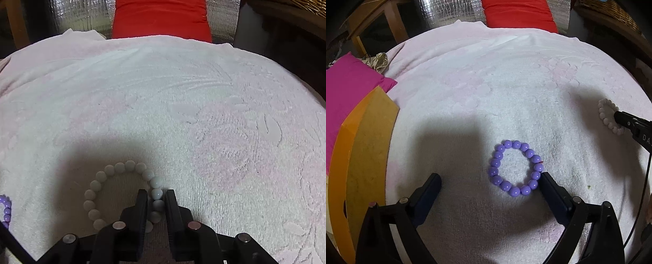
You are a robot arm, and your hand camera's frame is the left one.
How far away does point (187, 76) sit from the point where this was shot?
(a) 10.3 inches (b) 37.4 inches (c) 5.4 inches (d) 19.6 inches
(a) 10.3 inches
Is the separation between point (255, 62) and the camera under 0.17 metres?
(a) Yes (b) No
(b) No
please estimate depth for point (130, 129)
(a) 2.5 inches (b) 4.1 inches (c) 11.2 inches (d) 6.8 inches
(d) 6.8 inches
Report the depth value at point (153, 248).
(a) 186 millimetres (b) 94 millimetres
(b) 94 millimetres
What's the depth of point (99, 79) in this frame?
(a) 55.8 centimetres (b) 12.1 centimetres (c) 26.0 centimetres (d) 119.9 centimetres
(c) 26.0 centimetres
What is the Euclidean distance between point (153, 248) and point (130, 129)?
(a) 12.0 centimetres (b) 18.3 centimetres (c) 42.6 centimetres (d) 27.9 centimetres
(a) 12.0 centimetres
